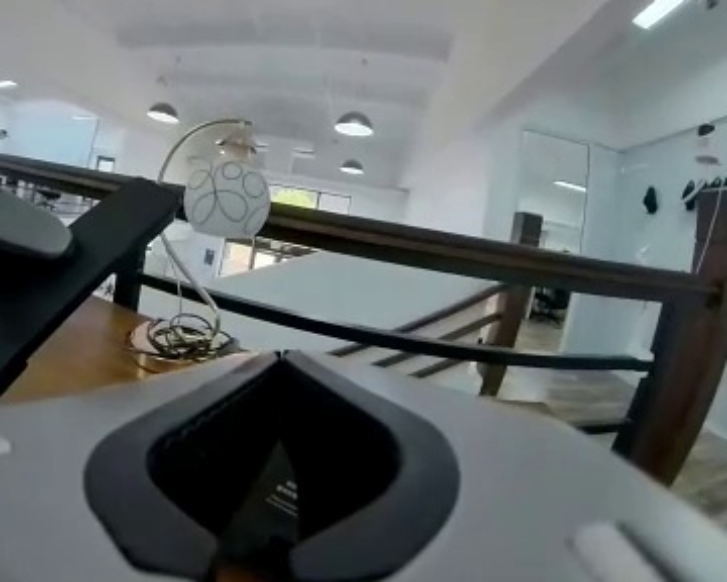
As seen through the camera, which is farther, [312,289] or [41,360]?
[312,289]

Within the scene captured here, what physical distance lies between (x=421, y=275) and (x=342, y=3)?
3522 millimetres

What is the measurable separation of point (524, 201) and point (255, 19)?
4.404 meters

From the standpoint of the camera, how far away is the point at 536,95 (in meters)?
2.161

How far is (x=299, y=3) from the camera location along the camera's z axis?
2759 millimetres

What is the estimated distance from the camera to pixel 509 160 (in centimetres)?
325.6

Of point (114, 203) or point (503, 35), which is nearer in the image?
point (114, 203)

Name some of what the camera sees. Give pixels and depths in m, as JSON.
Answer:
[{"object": "handset", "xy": [45, 269], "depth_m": 0.110}]

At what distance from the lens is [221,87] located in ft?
14.903

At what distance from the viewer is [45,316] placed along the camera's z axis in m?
0.102

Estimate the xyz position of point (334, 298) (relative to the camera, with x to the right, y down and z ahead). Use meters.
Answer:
(-0.207, 0.054, 2.239)

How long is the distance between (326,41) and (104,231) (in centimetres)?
493.3

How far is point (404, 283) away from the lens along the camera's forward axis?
2321mm

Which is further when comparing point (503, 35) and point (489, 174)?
point (489, 174)

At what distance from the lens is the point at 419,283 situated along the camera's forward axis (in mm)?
2334

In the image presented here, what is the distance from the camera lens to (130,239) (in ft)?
0.470

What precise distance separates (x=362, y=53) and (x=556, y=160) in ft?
10.287

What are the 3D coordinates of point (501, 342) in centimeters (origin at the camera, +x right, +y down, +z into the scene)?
(100.2, 39.4, 228.9)
